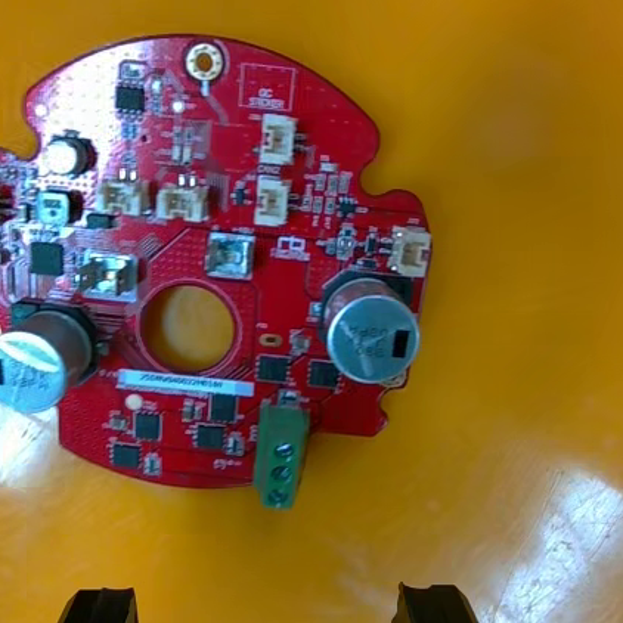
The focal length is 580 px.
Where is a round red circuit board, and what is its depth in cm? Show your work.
Location: (198, 272)
Edges: (141, 479), (233, 41)
Size in the image = sqrt((233 - 141)^2 + (479 - 41)^2) = 448 px
Actual size: about 9.1 cm
Distance = focal length * actual size / size in the image = 580 * 9.1 / 448 = 11.8 cm
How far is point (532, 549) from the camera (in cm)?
13.4
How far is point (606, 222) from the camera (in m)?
0.121
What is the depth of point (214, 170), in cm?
10.8
